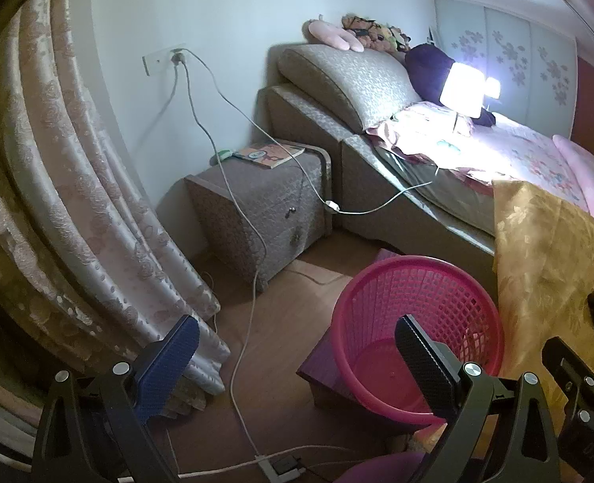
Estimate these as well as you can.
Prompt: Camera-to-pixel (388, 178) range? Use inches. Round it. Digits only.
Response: 32

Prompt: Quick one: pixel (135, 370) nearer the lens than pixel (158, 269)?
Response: Yes.

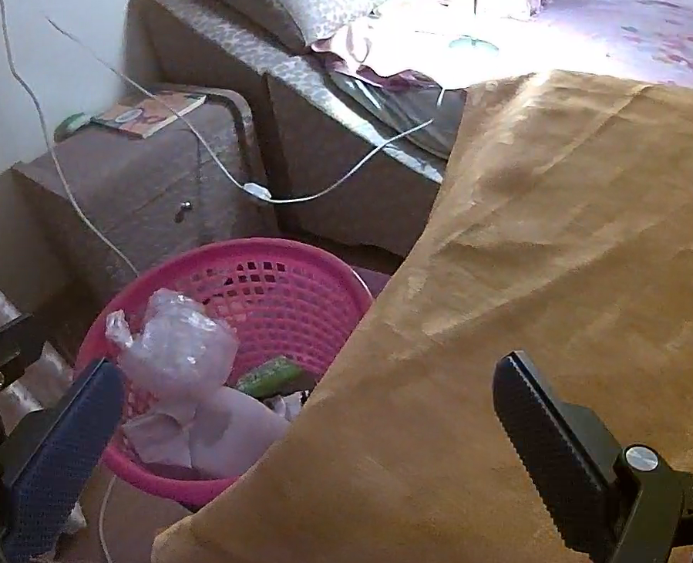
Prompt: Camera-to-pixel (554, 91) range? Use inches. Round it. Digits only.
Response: 14

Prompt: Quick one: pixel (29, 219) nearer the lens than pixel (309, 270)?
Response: No.

